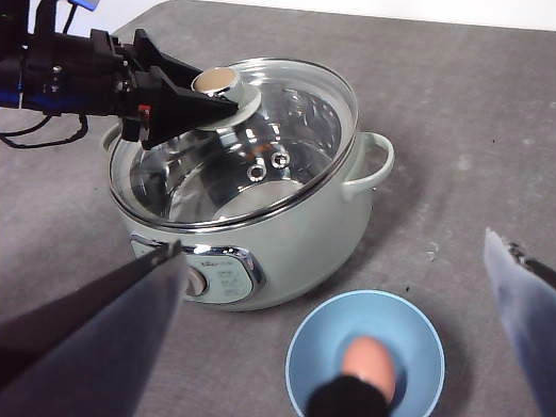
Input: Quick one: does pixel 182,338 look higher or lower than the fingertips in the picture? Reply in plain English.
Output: Pixel 182,338 is lower in the picture.
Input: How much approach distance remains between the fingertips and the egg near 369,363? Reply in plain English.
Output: The egg near 369,363 is 17.8 cm ahead.
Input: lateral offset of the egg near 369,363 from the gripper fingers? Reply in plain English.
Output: Looks like 2.3 cm right.
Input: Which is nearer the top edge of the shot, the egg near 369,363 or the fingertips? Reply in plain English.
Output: The fingertips are nearer the top of the shot than the egg near 369,363.
